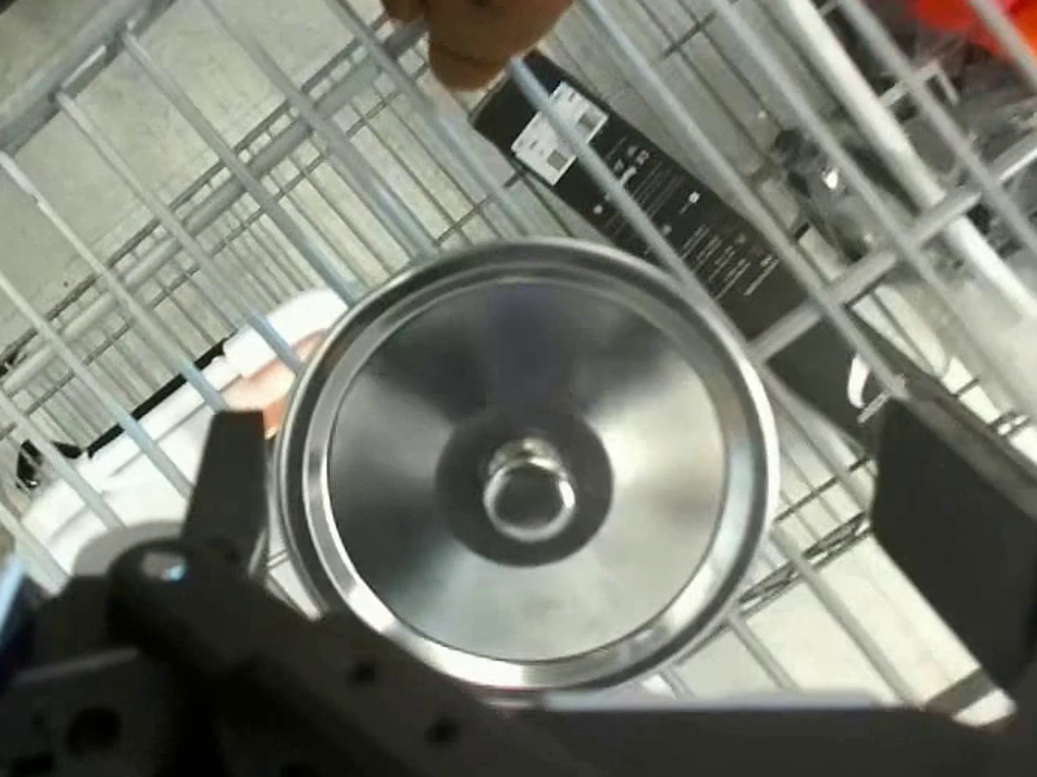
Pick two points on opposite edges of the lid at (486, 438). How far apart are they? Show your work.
True span: about 10.2 cm
Endpoints: (314, 356), (746, 564)
Apparent span = sqrt((746 - 314)^2 + (564 - 356)^2) = 479 px
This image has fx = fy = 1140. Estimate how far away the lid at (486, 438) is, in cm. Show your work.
Distance = focal length * true span / apparent span = 1140 * 10.2 / 479 = 24.3 cm
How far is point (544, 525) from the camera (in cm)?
25.4
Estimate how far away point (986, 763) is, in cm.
7.9
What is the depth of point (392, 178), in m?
0.894
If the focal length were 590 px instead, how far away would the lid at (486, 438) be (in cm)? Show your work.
Distance = focal length * true span / apparent span = 590 * 10.2 / 479 = 12.6 cm
